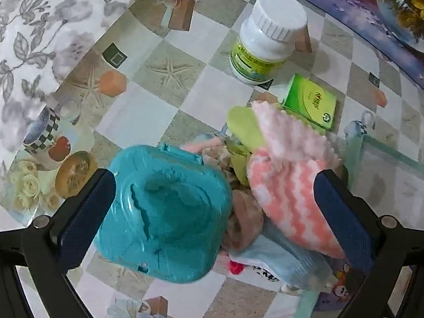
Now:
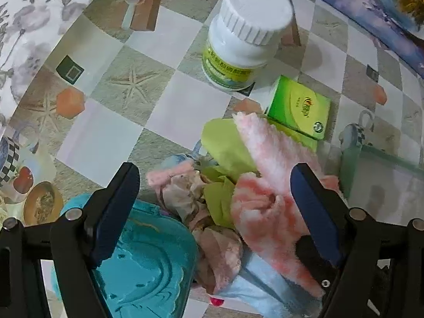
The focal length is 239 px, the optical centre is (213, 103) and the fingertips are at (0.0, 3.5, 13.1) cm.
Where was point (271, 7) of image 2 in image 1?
[292, 12]
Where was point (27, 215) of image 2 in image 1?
[58, 181]
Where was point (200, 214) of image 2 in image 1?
[228, 179]
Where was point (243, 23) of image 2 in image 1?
[271, 23]
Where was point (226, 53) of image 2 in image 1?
[255, 48]
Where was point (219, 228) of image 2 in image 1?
[245, 188]
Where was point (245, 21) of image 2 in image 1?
[272, 22]
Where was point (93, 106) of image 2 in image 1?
[133, 88]
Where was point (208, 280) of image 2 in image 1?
[234, 236]
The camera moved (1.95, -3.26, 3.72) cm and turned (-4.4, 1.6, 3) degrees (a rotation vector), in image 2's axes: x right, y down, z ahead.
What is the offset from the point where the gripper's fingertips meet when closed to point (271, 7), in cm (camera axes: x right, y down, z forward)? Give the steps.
In image 1: (292, 12)
Lens distortion: too large to triangulate
Depth by eye ≈ 15.0 cm
Right of the camera ≈ 3.9 cm
Down from the camera ≈ -6.6 cm
From the fingertips = (right, down, depth) − fingertips = (3.9, -6.6, 15.0) − (0.0, 3.5, 13.1) = (3.9, -10.1, 1.9) cm
If I closed now, would that point be between the fingertips? no
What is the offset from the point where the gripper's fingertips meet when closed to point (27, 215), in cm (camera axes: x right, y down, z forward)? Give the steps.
In image 1: (58, 181)
Lens distortion: too large to triangulate
Depth by eye ≈ 14.9 cm
Right of the camera ≈ -16.9 cm
Down from the camera ≈ 10.1 cm
From the fingertips = (right, down, depth) − fingertips = (-16.9, 10.1, 14.9) − (0.0, 3.5, 13.1) = (-16.9, 6.6, 1.8) cm
If I closed now, would that point be between the fingertips? no
